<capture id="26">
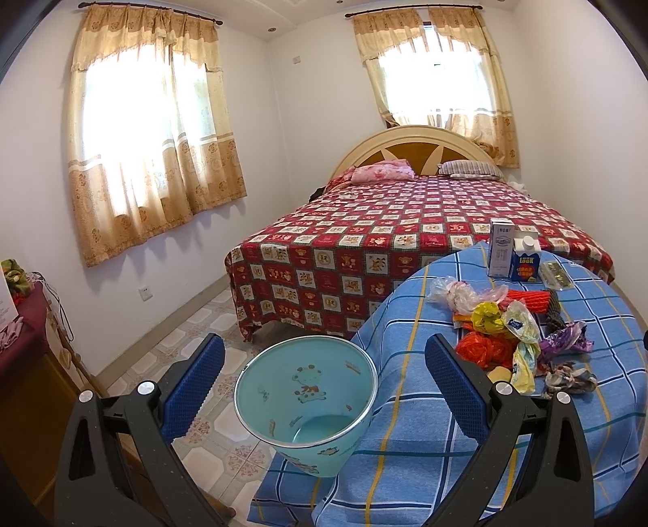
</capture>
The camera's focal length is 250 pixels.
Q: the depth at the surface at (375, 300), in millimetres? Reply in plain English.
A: 918 mm.
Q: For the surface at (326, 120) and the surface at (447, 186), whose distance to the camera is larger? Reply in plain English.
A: My answer is the surface at (326, 120).
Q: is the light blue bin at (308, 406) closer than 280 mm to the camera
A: No
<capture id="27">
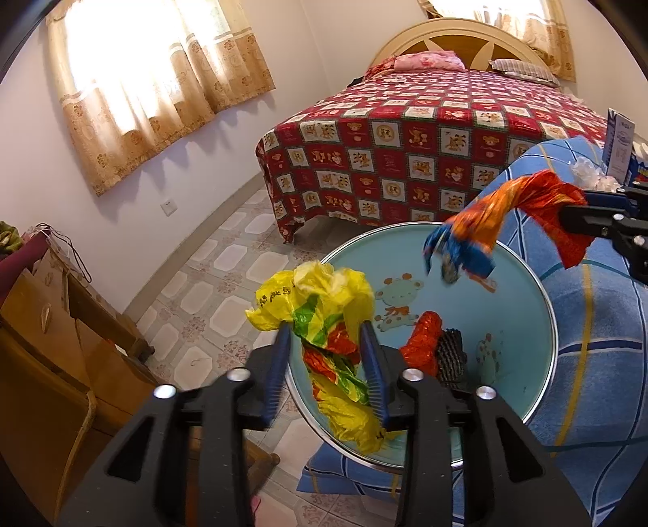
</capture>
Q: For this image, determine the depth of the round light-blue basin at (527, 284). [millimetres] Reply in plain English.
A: Depth: 159 mm.
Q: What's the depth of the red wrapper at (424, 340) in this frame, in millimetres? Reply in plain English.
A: The red wrapper at (424, 340) sits about 271 mm away.
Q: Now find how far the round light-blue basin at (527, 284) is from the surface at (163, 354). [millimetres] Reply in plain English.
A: That's roughly 1325 mm.
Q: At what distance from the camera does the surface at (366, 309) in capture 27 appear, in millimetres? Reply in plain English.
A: It's roughly 120 mm from the lens.
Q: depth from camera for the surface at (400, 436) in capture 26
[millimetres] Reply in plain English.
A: It's 236 mm away.
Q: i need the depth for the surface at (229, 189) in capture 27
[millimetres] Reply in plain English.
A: It's roughly 1657 mm from the lens.
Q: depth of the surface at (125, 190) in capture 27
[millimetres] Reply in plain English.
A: Approximately 1001 mm.
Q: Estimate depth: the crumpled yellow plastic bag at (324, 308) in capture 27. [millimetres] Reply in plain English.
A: The camera is 113 mm from the crumpled yellow plastic bag at (324, 308) in capture 27.
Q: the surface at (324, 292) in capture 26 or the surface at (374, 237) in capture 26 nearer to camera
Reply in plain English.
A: The surface at (374, 237) in capture 26 sits closer.
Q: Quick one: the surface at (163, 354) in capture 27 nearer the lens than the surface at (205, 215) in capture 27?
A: Yes
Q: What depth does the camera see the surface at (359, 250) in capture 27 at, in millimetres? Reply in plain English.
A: Around 249 mm.
